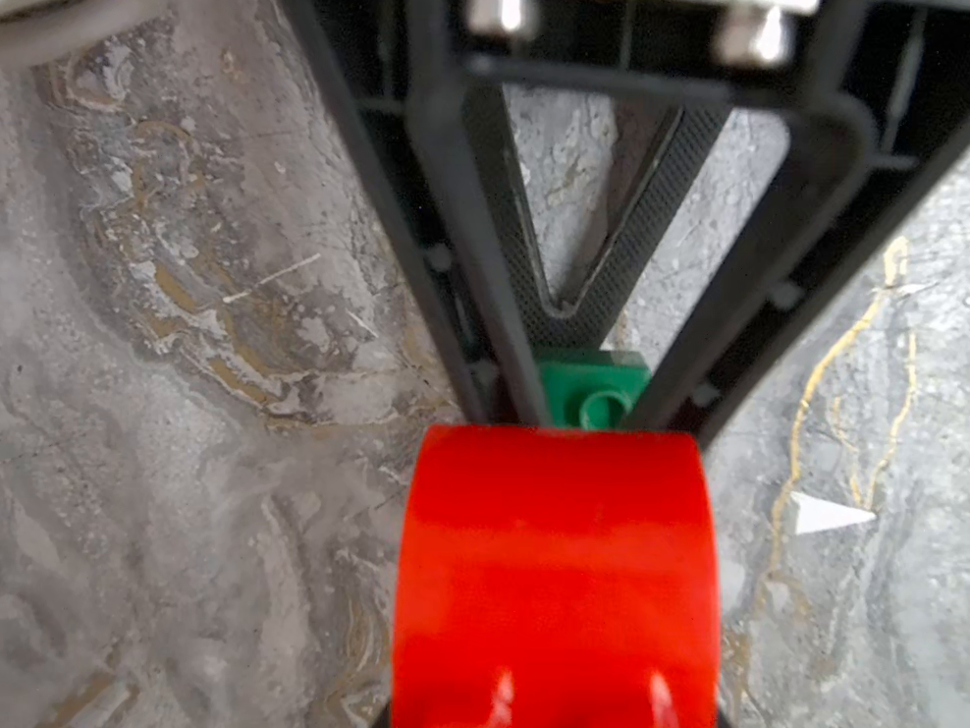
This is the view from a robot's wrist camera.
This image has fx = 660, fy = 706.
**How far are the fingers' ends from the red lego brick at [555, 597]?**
37 millimetres

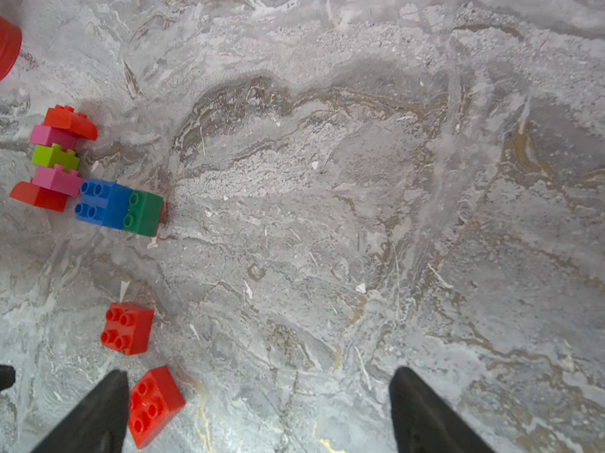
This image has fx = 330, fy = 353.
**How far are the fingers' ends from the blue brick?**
204 millimetres

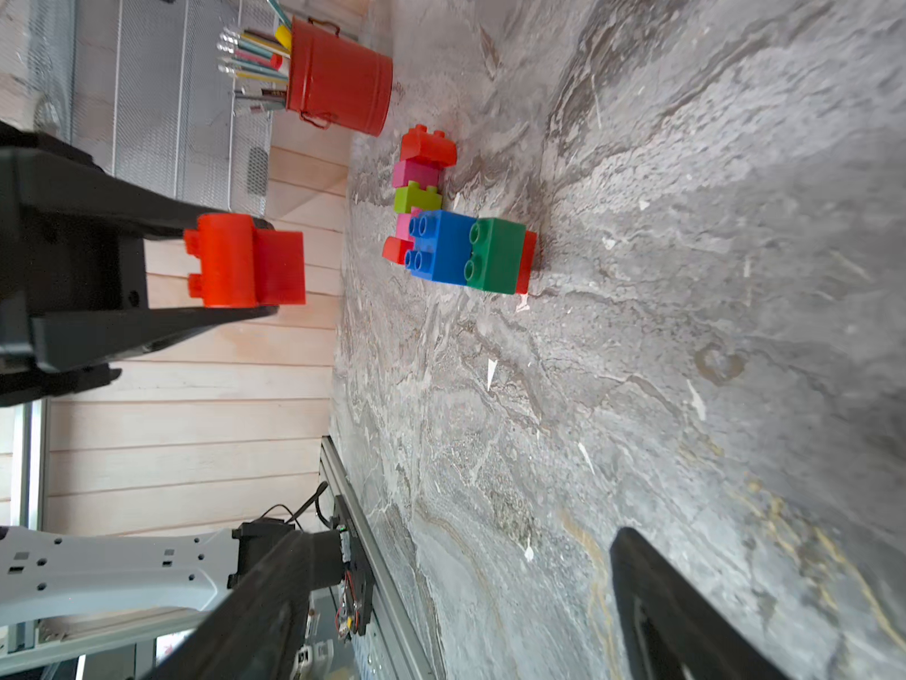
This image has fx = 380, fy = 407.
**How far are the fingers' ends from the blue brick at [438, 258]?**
125 millimetres

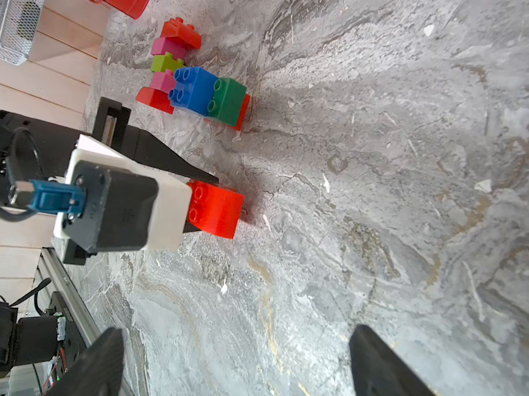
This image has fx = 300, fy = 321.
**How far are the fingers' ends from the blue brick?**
186 millimetres

